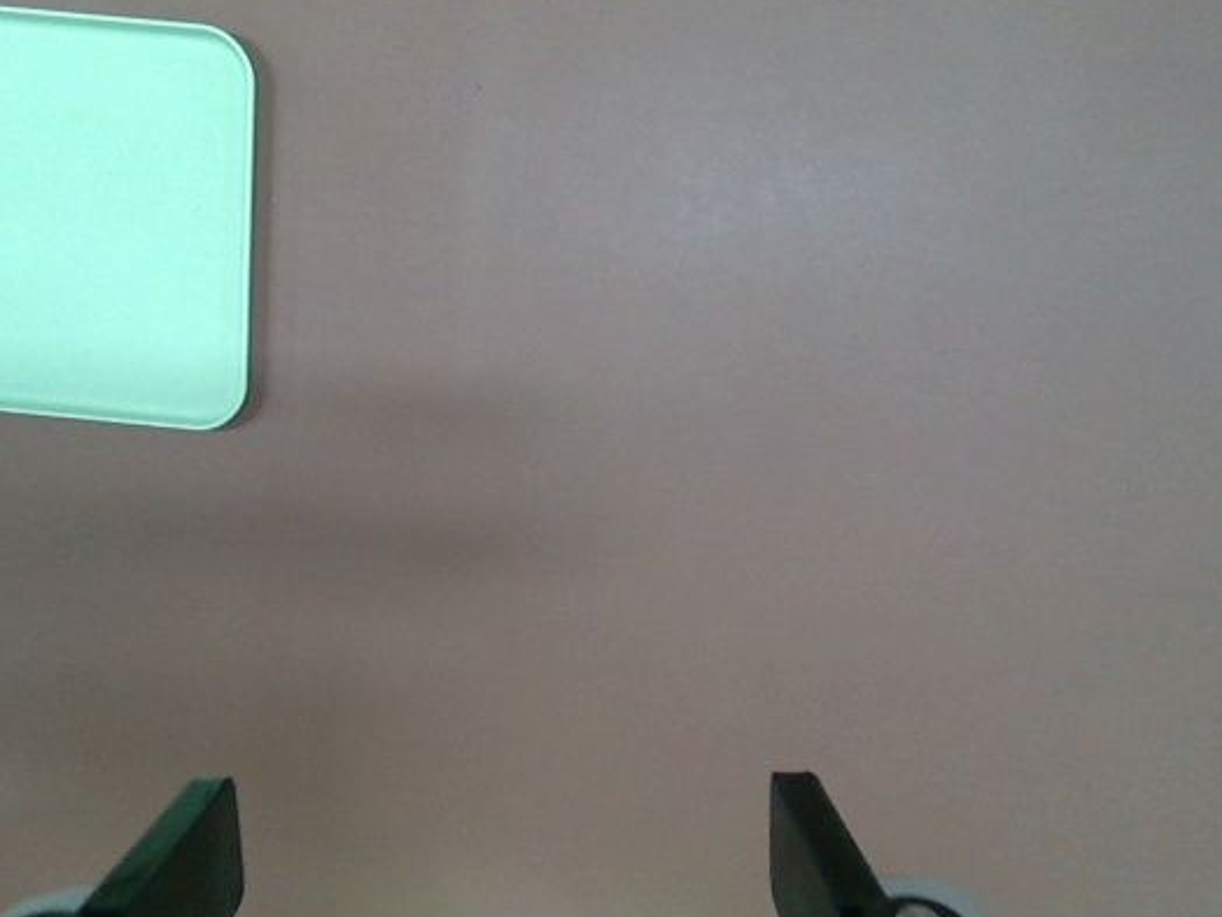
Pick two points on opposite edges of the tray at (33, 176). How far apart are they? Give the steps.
True size ≈ 26.8 cm
Edge pixels: (10, 409), (46, 12)
Size in the image = √((46 − 10)² + (409 − 12)²) = 399 px
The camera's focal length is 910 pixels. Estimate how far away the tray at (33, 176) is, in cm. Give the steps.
Distance from the camera = focal length × true size ÷ size in the image = 910 × 26.8 ÷ 399 = 61.1 cm
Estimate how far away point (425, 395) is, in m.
0.62
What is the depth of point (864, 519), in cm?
62.8
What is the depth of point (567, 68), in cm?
57.8
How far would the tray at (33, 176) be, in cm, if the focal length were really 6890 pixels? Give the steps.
Distance from the camera = focal length × true size ÷ size in the image = 6890 × 26.8 ÷ 399 = 462.8 cm
